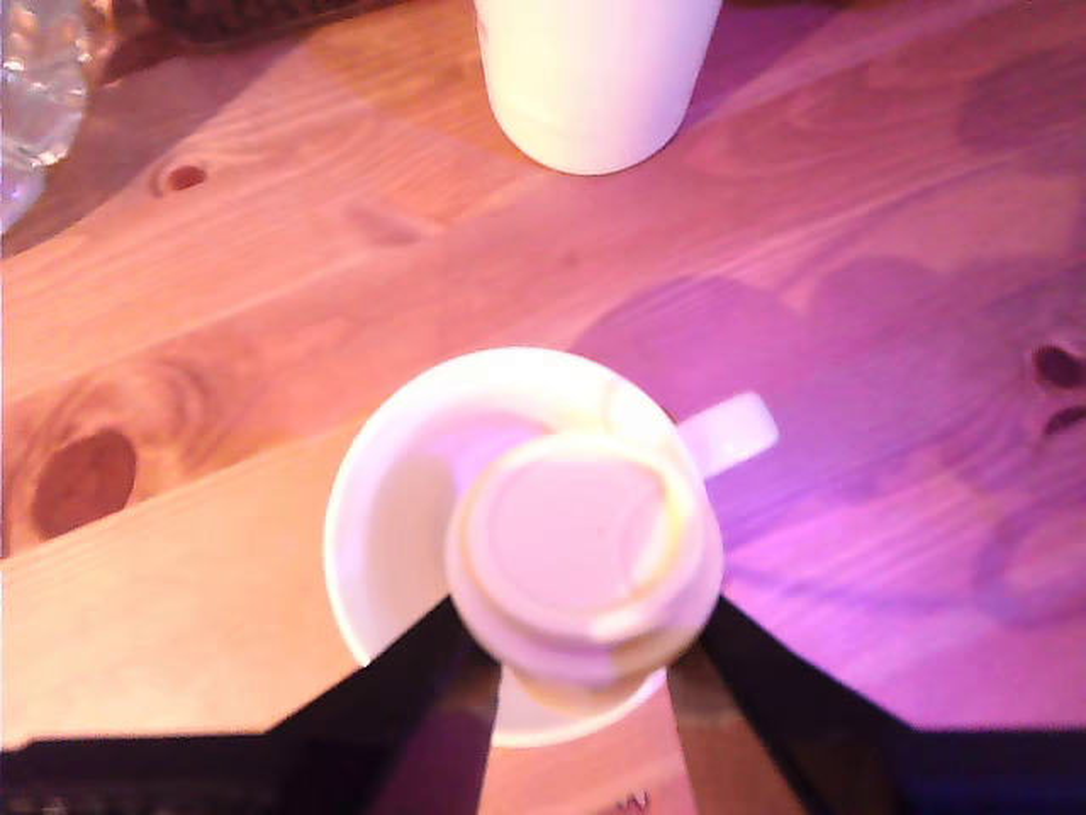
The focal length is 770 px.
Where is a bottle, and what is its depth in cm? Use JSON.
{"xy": [593, 77], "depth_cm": 20.4}
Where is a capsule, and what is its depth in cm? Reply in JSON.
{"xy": [582, 556], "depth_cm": 9.1}
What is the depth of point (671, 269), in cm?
25.1
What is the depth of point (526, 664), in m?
0.086
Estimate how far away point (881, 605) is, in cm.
23.5
